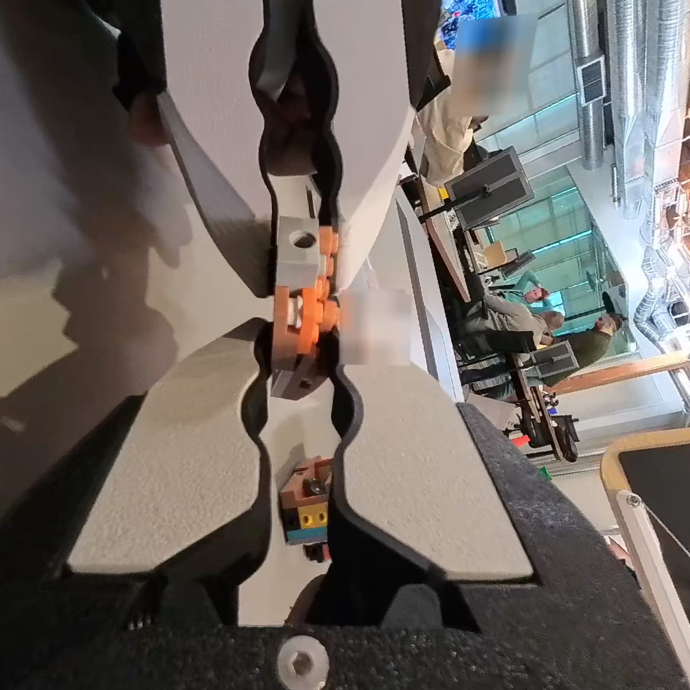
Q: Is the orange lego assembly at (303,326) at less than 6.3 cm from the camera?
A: no
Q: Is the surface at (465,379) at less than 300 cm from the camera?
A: no
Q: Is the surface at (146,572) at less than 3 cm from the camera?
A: no
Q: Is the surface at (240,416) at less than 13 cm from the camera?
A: yes
